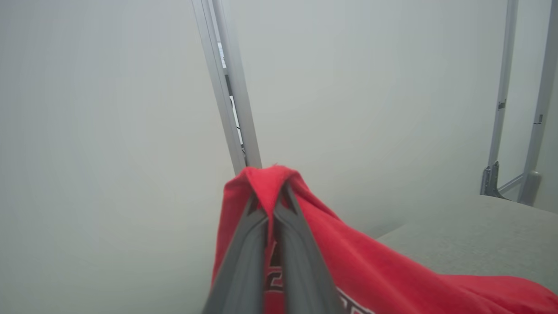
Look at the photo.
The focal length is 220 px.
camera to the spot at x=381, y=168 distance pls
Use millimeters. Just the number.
753
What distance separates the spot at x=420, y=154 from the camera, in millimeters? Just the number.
801
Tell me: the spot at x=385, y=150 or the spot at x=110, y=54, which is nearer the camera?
spot at x=110, y=54
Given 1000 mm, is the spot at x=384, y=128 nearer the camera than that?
yes
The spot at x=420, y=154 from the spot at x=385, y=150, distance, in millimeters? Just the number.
166
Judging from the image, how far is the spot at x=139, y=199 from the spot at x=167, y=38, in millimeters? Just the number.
352
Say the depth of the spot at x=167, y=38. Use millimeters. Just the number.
452
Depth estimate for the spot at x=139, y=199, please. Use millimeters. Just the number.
497
